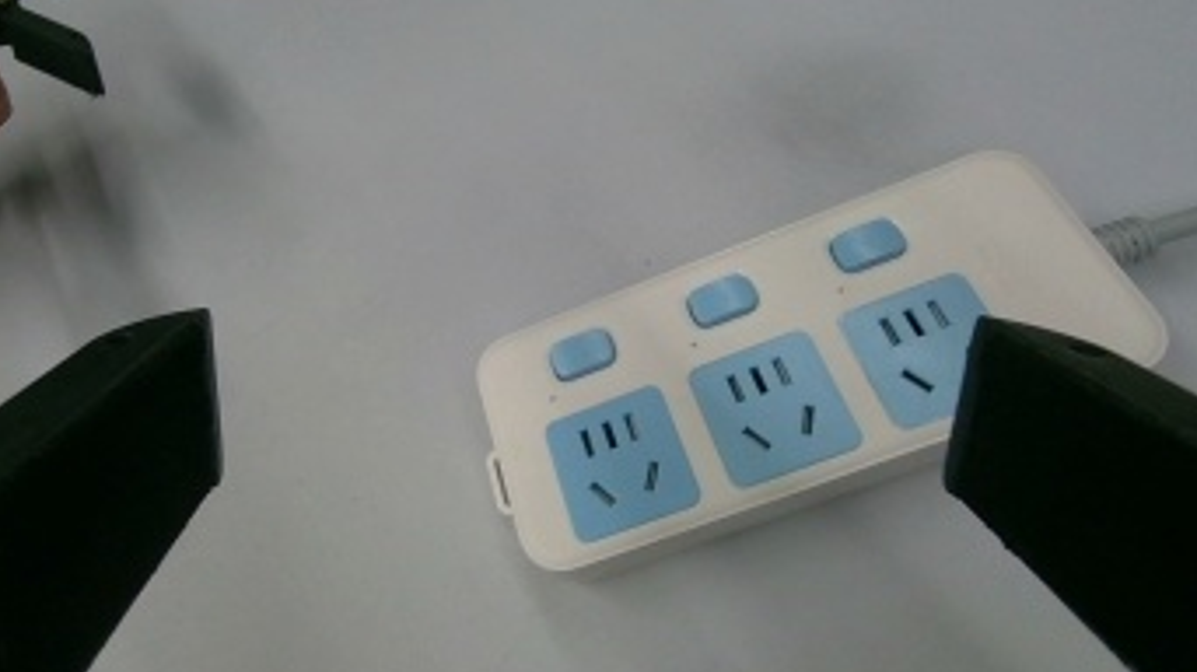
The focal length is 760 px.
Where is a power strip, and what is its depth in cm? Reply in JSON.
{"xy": [733, 390], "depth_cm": 20.1}
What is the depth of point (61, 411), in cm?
6.9
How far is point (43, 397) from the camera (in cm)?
7.2
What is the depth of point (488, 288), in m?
0.274
